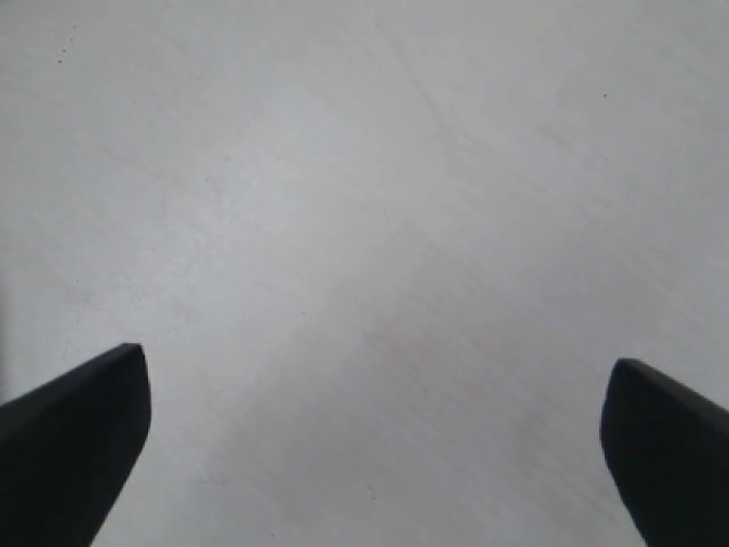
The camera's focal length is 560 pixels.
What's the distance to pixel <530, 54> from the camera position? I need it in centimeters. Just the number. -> 23.0
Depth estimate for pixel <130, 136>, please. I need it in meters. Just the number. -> 0.220
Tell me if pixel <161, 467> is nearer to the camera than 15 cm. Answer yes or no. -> no
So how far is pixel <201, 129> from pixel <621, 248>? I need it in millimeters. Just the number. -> 174
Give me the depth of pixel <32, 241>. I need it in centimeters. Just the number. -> 21.6
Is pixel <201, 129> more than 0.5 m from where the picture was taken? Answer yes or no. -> no
